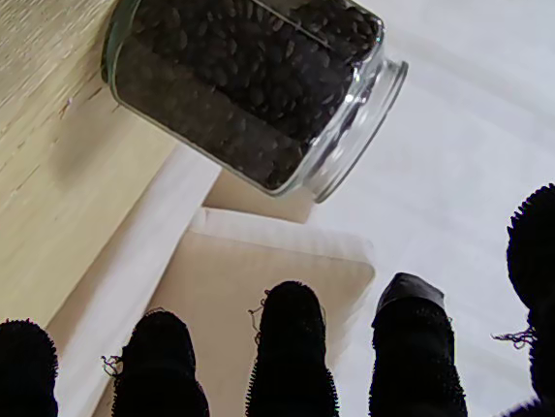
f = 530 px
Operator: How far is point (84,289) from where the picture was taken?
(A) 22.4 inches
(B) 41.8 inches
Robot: A
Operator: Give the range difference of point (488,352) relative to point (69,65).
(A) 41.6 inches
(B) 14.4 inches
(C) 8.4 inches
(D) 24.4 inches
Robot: B
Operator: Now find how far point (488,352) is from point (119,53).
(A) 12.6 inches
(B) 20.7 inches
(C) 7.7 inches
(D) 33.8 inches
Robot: B
